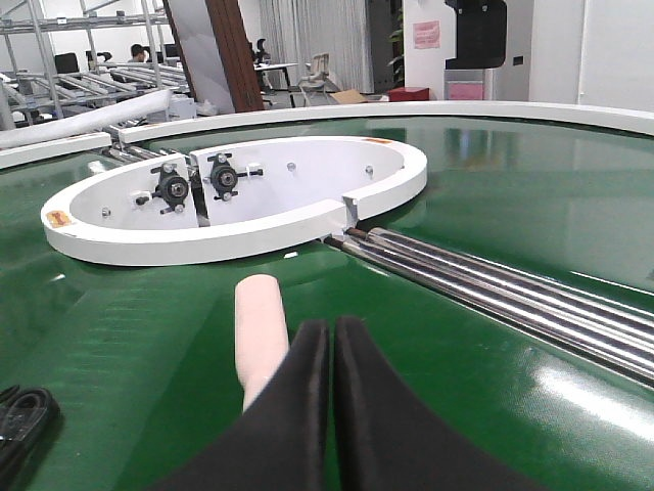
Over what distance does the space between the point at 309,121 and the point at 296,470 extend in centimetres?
167.3

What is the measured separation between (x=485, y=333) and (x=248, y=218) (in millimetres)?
815

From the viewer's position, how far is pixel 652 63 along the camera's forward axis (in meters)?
2.871

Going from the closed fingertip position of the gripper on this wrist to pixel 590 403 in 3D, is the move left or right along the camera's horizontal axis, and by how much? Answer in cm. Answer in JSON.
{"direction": "right", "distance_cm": 17.6}

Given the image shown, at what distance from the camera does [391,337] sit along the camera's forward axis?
1.441 feet

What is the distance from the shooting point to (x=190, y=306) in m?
0.525

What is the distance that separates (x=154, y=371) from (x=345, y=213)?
329mm

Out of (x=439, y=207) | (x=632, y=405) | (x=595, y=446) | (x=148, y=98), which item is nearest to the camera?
(x=595, y=446)

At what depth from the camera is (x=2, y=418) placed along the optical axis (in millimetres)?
356

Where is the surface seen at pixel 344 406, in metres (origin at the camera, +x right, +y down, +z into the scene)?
(0.003, 0.032, 0.092)

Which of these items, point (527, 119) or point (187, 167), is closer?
point (187, 167)

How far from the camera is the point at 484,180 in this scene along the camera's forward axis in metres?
0.855

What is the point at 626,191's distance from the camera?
0.735 metres

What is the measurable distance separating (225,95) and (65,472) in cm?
195.7

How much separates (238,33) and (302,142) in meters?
1.064

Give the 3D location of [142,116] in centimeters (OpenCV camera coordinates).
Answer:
(-69.1, -42.4, 190.8)

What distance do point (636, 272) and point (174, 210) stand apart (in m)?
0.846

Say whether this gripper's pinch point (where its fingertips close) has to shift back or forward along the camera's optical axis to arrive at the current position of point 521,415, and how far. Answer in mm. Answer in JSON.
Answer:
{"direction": "forward", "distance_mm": 219}

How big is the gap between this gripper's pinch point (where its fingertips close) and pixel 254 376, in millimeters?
202

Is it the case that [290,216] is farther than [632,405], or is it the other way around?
[290,216]

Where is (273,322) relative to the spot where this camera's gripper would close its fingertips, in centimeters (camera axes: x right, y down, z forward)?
(-3.9, 3.8, 24.9)

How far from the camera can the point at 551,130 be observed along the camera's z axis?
3.829 ft

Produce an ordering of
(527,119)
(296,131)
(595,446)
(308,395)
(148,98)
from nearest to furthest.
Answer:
(308,395) < (595,446) < (527,119) < (296,131) < (148,98)

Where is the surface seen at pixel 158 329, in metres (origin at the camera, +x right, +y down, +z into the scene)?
(-0.161, 0.097, 0.488)

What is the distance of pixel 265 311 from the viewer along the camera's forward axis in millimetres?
384

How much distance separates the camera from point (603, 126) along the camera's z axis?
1140 mm

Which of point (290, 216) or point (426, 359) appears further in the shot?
point (290, 216)
